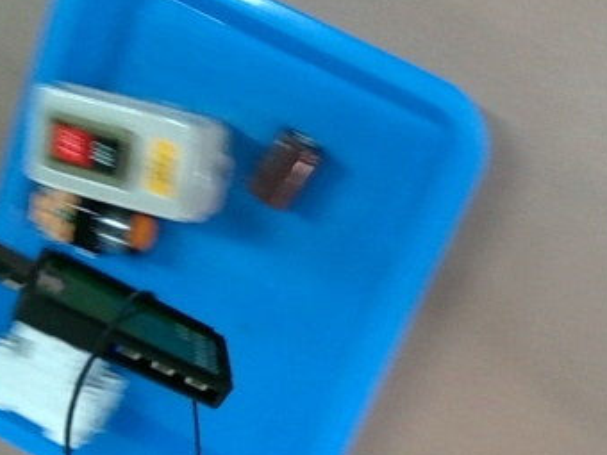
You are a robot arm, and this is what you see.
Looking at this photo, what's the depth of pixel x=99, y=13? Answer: 433 mm or so.
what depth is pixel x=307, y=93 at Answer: Maybe 416 mm.
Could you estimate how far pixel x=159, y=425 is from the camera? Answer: The depth is 481 mm.
